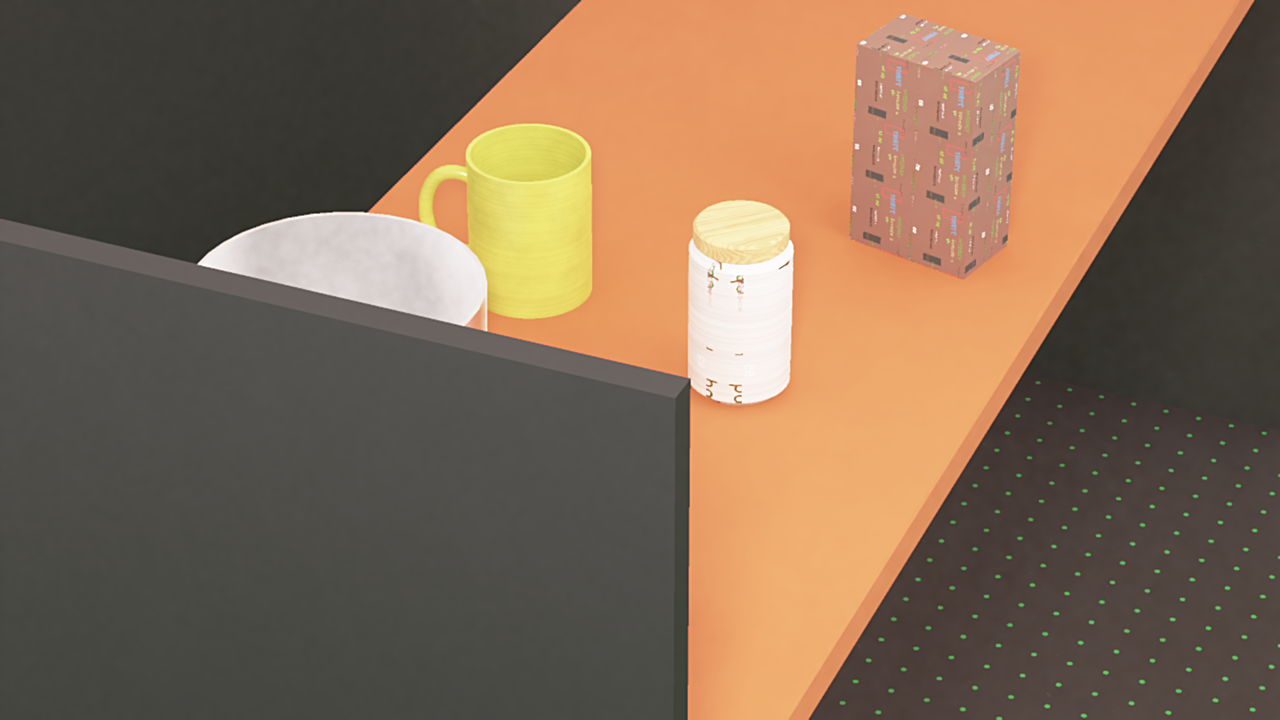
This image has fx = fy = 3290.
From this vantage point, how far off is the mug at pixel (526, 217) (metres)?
2.3 metres
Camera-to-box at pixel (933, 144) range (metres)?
2.4 metres
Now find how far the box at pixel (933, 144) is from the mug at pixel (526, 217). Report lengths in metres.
0.3 metres
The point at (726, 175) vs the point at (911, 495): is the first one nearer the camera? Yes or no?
no
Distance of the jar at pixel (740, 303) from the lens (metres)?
2.2 metres
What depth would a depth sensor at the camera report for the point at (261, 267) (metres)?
2.3 metres
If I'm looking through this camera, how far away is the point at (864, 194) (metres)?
2.4 metres
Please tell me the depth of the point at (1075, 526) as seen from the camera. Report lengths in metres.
3.6 metres
